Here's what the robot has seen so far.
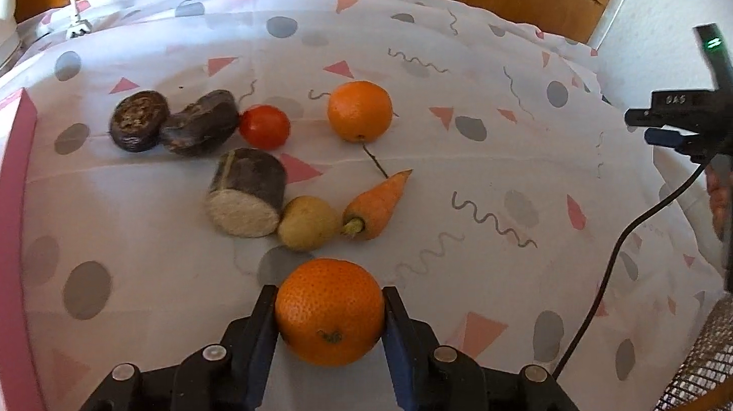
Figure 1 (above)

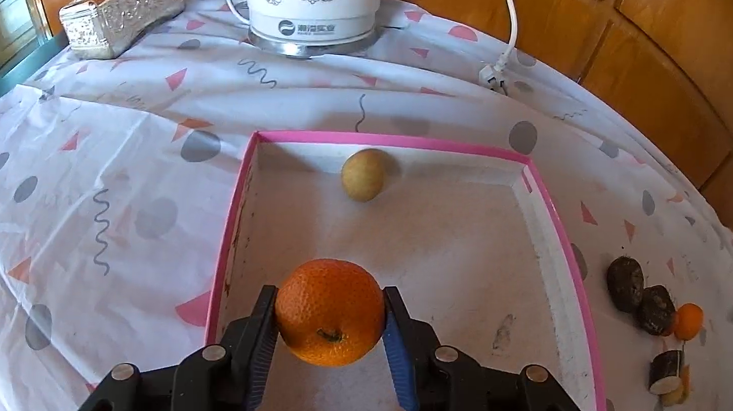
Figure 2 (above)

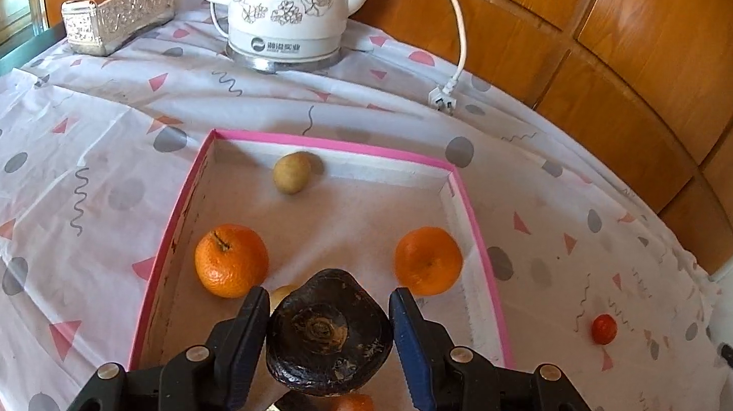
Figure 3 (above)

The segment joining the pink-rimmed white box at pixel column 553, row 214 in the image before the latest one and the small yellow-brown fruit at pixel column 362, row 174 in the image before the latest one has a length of 12.5 cm.
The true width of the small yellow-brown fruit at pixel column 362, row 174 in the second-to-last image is 2.7 cm.
